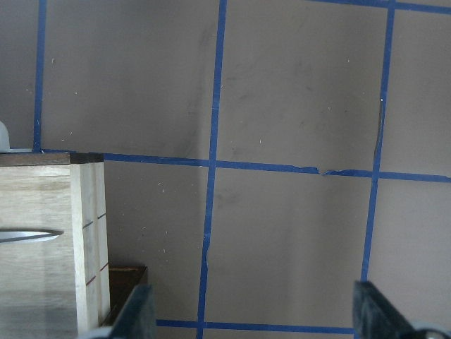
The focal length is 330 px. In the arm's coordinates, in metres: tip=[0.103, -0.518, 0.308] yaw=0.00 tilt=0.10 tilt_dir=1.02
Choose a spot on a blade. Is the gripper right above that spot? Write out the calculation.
Blade: at (15, 236)
Going straight down, the gripper lands at: (226, 206)
Error right in the image ≈ -0.229 m
Error up in the image ≈ -0.012 m
Image right, in the arm's axes = (cos(yaw), sin(yaw)) = (cos(0.00), sin(0.00)) = (1.000, 0.000)
Image up, in the arm's axes = (-sin(yaw), cos(yaw)) = (0.000, 1.000)
Move = error right × image right + error up × image up = -0.229 × (1.000, 0.000) + (-0.012) × (0.000, 1.000) = (-0.229, -0.012) m
New position = tip + move = (0.103, -0.518) + (-0.229, -0.012) = (-0.126, -0.530) m
Distance to move = √((-0.229)² + (-0.012)²) = 0.229 m
Lined up (within 0.02 m)? 0.229 ≥ 0.02, so no
